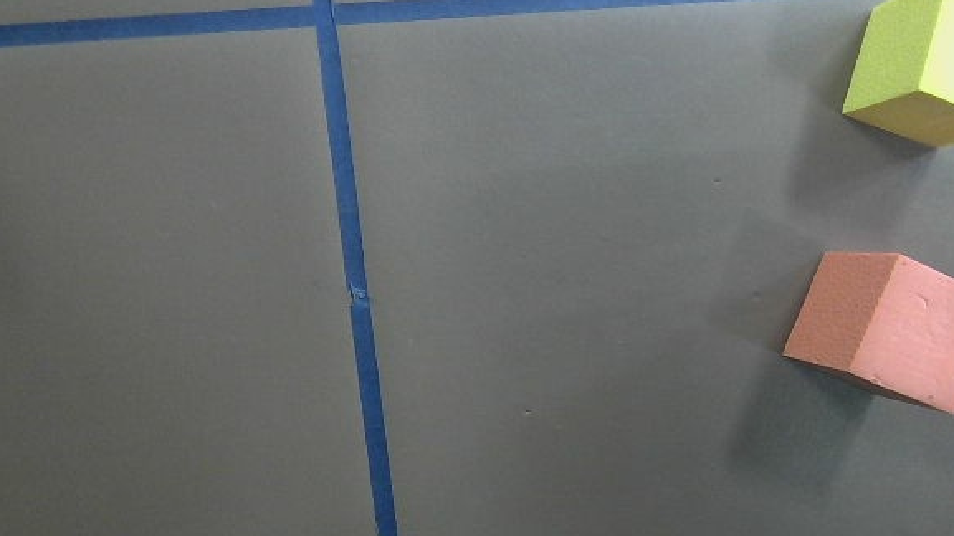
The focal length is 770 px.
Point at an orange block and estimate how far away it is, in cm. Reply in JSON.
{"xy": [887, 323], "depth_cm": 35.7}
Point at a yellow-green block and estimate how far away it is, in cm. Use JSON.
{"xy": [941, 67], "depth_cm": 35.2}
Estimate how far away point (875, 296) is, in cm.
36.0
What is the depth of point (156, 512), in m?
0.372
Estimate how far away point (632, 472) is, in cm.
40.7
